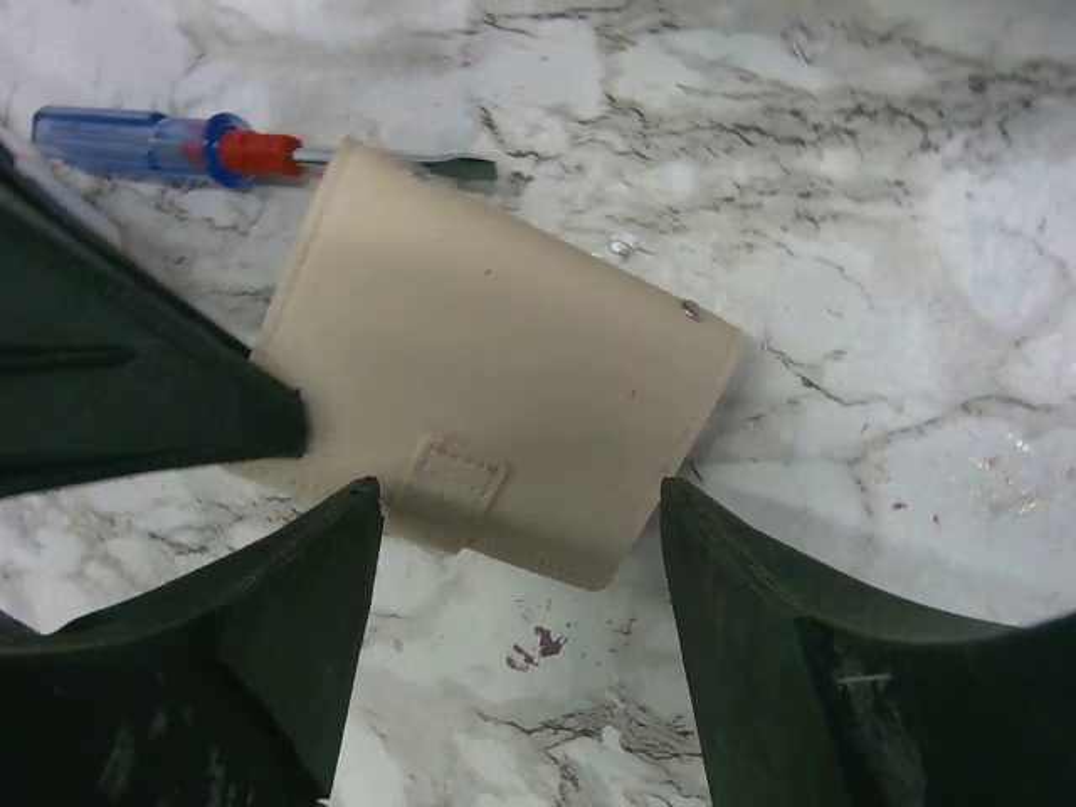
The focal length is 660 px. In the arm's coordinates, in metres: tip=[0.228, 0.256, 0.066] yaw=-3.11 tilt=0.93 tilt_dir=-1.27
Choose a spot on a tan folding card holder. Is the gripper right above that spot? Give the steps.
Tan folding card holder: at (516, 385)
Going straight down, the gripper lands at: (524, 492)
Offset right in the image: about 0.002 m
Offset up in the image: about 0.024 m
Image right, in the arm's axes = (cos(yaw), sin(yaw)) = (cos(-3.11), sin(-3.11)) = (-1.000, -0.032)
Image up, in the arm's axes = (-sin(yaw), cos(yaw)) = (0.032, -1.000)
Move = offset right * image right + offset up * image up = 0.002 * (-1.000, -0.032) + 0.024 * (0.032, -1.000) = (-0.001, -0.024) m
Goal = tip + move = (0.228, 0.256) + (-0.001, -0.024) = (0.227, 0.232) m
Distance to move = sqrt((-0.001)^2 + (-0.024)^2) = 0.024 m
Lined up (within 0.02 m)? 0.024 >= 0.02, so no
